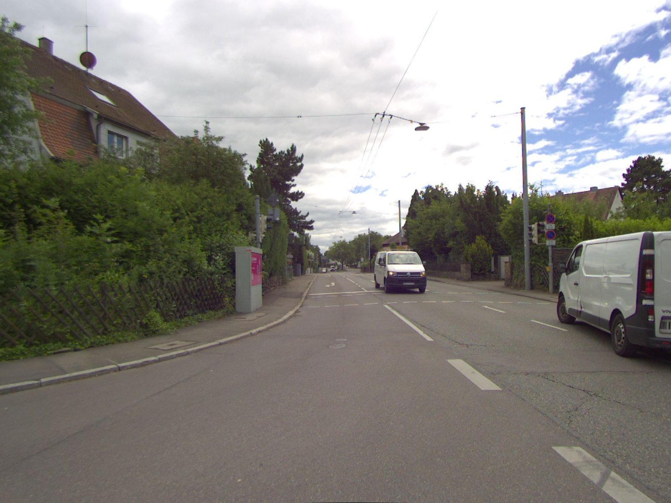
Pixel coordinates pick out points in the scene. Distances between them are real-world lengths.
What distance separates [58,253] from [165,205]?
10.2 ft

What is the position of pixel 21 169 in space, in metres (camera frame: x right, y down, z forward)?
(-8.65, -2.16, 11.93)

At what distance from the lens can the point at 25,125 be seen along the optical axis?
35.6 feet

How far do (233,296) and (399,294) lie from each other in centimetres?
720

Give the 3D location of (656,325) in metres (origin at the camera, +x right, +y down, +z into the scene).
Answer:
(4.37, 0.96, 5.37)

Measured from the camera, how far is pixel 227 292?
12.3 m

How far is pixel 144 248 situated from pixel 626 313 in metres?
10.2

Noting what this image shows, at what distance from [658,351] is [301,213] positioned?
38.6m

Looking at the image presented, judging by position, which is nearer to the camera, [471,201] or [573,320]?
[573,320]

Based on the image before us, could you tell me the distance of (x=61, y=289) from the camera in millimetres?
7793

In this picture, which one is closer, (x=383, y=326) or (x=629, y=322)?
(x=629, y=322)

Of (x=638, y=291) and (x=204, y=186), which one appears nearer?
(x=638, y=291)

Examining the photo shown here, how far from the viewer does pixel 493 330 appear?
8.14m

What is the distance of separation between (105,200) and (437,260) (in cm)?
2786

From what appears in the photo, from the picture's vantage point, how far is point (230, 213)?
563 inches

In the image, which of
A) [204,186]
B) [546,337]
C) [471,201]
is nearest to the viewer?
[546,337]

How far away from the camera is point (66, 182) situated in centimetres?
1173

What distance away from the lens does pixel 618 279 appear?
6.34 m

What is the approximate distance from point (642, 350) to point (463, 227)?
27.5m

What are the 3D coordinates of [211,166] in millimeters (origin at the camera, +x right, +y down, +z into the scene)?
(-4584, -3033, 15629)

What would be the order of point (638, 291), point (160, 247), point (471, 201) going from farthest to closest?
point (471, 201), point (160, 247), point (638, 291)

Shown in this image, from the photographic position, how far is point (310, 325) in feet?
32.3

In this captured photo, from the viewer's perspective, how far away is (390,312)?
11606 mm
